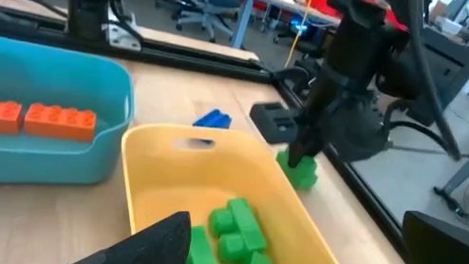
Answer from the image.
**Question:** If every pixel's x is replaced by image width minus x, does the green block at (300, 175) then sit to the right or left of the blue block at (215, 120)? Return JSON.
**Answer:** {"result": "left"}

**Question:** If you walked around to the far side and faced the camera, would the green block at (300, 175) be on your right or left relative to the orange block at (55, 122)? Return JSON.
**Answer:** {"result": "left"}

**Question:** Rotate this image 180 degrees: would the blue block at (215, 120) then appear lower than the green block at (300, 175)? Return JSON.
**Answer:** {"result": "yes"}

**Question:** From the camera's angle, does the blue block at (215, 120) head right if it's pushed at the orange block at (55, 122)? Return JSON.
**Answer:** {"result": "no"}

